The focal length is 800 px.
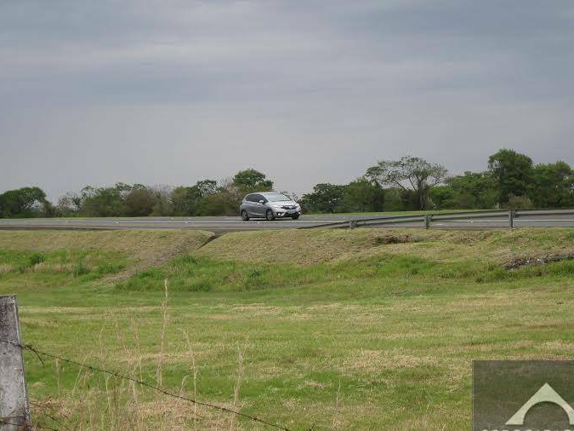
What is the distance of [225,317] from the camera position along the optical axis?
21717mm

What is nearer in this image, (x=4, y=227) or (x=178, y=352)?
(x=178, y=352)

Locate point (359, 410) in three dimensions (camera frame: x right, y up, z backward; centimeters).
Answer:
(93, -251, -1024)

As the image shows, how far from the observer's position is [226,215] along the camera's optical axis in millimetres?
63127

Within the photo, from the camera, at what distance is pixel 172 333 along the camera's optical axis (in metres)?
18.1

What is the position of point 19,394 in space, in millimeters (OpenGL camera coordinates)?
(-1867, -1252, -5514)

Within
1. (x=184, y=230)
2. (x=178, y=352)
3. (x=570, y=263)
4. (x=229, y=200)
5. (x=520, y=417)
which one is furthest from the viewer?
(x=229, y=200)

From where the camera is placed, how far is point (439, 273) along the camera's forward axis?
2783cm

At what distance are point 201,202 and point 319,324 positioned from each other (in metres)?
56.5

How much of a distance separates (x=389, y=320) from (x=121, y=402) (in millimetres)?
9391

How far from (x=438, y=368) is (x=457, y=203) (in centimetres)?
6506

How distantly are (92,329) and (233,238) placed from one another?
20.1 m

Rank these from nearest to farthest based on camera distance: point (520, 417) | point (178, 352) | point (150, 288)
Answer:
point (520, 417), point (178, 352), point (150, 288)

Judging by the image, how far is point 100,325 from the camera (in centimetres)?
1934

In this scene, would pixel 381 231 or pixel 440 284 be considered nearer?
pixel 440 284

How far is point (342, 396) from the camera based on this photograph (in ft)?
36.0

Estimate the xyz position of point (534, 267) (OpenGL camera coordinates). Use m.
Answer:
(8.16, -1.70, -26.46)

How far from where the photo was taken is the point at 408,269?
95.3 ft

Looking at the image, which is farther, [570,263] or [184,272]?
[184,272]

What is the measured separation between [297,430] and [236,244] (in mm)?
28221

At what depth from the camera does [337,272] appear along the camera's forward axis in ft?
101

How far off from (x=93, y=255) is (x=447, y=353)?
31.1m

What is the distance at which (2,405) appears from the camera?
5.50 metres
